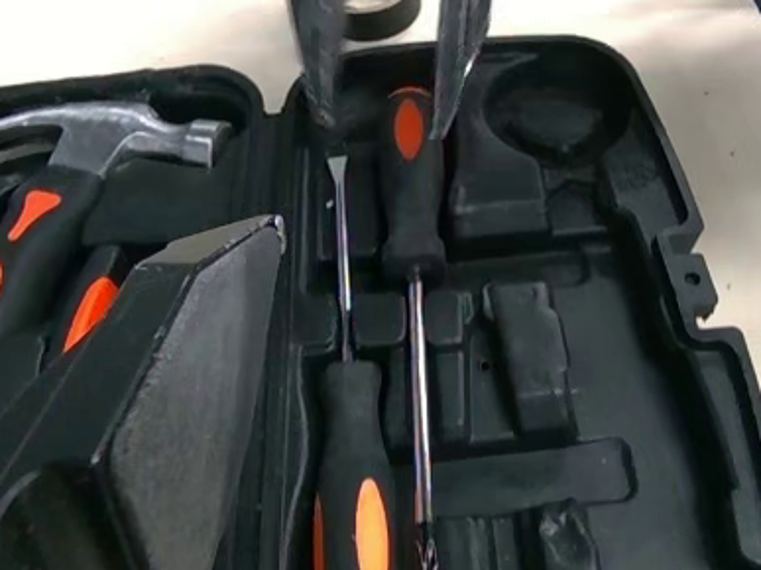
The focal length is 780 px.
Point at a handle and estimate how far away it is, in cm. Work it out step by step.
Location: (409, 154)
Edges: (382, 183), (441, 183)
Apparent size = 441 − 382 = 59 px
Real size ≈ 2.1 cm
Depth = focal length × real size ÷ apparent size = 780 × 2.1 ÷ 59 = 27.8 cm
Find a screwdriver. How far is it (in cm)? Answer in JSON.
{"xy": [413, 256], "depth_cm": 25.1}
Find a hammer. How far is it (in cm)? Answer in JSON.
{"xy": [2, 289], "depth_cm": 24.1}
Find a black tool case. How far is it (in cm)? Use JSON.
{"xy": [610, 496], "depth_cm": 22.1}
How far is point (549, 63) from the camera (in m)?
0.314
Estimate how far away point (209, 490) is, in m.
0.076
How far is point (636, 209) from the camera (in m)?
0.268
